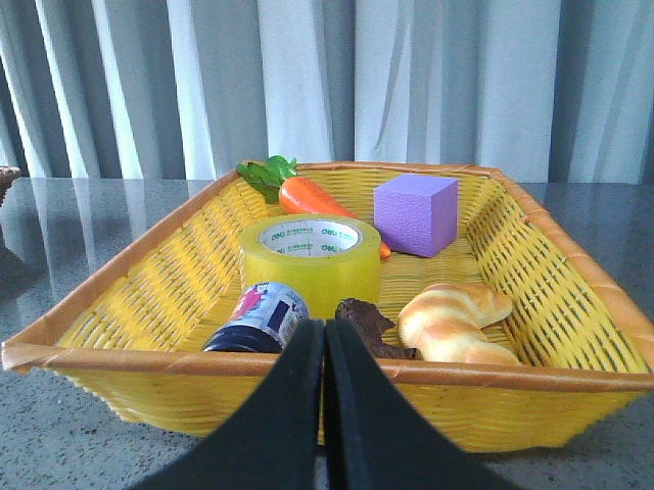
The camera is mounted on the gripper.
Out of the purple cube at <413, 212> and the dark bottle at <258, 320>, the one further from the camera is the purple cube.
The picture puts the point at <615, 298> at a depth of 26 cm.
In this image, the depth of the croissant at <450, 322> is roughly 29 cm.
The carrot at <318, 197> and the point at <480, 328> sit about 22 cm from each other.
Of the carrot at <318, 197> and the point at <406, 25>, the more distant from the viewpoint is the point at <406, 25>.
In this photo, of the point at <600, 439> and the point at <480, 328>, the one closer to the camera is the point at <600, 439>.
